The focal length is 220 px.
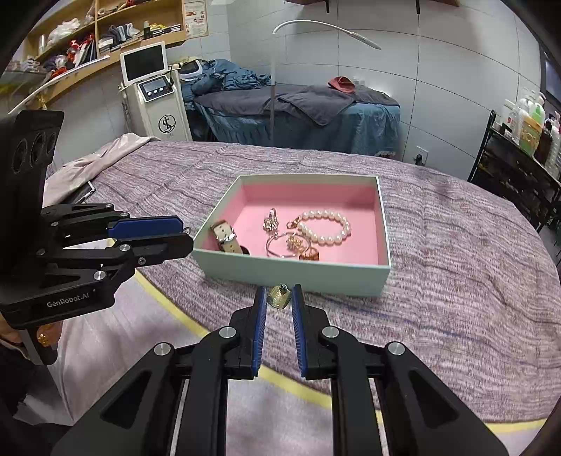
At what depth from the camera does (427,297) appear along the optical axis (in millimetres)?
175

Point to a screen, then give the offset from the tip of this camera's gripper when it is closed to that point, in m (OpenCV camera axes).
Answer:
(154, 91), offset (-0.842, -1.005, 0.883)

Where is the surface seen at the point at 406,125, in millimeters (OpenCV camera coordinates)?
(763, -670, 1014)

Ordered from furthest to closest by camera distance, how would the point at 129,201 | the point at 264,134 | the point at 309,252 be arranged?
the point at 264,134 → the point at 129,201 → the point at 309,252

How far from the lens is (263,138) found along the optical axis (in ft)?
3.427

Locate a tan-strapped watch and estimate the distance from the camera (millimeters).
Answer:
(226, 237), 208 millimeters

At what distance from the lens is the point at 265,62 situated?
1.625 meters

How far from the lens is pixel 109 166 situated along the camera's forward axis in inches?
21.75

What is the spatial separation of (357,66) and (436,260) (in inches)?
56.93

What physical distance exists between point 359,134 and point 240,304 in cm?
82.5

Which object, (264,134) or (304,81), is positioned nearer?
(264,134)

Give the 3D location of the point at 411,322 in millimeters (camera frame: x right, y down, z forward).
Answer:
(121, 79, 160)

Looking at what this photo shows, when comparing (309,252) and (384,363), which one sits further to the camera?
(309,252)

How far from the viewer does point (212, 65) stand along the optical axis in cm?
138.0

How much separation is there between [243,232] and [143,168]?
43.2cm

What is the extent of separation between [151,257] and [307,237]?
0.187 m

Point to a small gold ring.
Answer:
(279, 296)

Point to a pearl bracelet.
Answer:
(328, 226)

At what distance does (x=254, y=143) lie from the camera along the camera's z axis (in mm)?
1144

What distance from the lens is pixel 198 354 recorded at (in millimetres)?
63

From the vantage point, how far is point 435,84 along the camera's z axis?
0.703 meters
